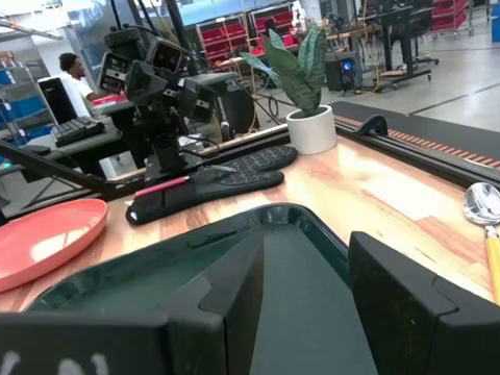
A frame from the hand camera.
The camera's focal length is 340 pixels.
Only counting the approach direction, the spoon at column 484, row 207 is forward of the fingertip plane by 24 cm.
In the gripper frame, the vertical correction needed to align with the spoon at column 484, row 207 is 9 cm down.
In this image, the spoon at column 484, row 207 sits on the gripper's right.
